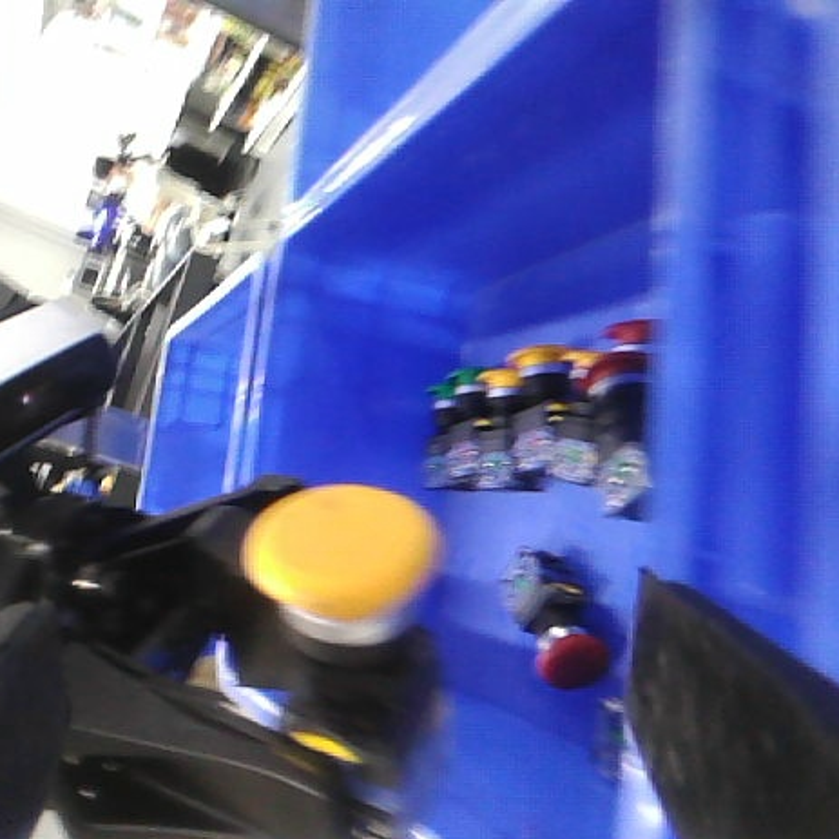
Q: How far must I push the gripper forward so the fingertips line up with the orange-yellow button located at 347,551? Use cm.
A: 6.1 centimetres
